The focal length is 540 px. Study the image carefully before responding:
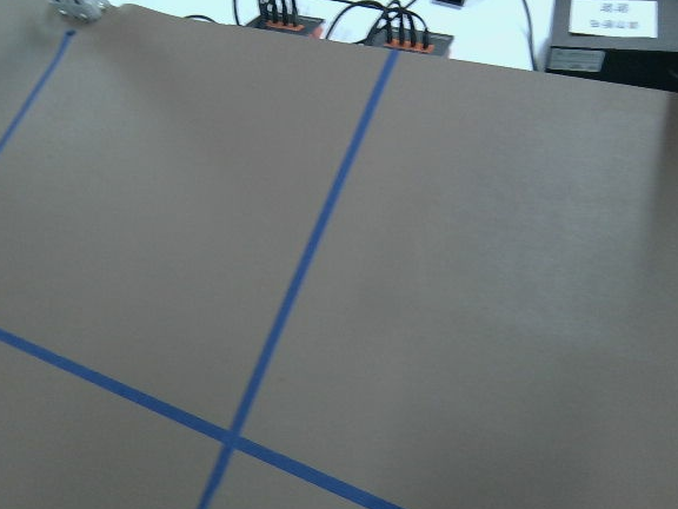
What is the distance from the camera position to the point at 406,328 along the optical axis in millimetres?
430

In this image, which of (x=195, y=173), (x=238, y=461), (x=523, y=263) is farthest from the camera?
(x=195, y=173)

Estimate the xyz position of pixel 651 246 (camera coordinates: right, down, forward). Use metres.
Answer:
(0.243, -0.006, 0.426)

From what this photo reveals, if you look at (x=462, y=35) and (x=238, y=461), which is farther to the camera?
(x=462, y=35)

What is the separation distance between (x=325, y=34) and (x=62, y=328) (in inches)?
22.35

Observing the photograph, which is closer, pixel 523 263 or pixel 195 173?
pixel 523 263

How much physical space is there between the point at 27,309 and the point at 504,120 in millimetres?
463

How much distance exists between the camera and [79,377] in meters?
0.454

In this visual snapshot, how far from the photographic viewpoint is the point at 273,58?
55.9 cm

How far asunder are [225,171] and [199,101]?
0.304ft

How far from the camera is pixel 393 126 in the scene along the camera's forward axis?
50.4cm

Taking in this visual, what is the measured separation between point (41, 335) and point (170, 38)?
34.1 centimetres

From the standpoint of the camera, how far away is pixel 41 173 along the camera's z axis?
54.3 cm

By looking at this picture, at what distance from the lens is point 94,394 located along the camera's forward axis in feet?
1.466

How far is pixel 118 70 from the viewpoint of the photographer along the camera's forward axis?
587 mm

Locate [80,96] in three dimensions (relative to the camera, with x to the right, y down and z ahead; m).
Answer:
(-0.278, -0.171, 0.577)

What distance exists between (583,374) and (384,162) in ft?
0.778

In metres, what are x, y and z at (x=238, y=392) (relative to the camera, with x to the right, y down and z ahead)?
(-0.080, 0.110, 0.430)

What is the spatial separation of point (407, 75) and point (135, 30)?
0.319 meters

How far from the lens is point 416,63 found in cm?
53.0

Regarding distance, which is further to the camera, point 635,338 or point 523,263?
point 523,263

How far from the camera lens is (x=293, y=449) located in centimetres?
40.7

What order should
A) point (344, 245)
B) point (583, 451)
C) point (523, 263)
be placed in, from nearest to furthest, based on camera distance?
1. point (583, 451)
2. point (523, 263)
3. point (344, 245)
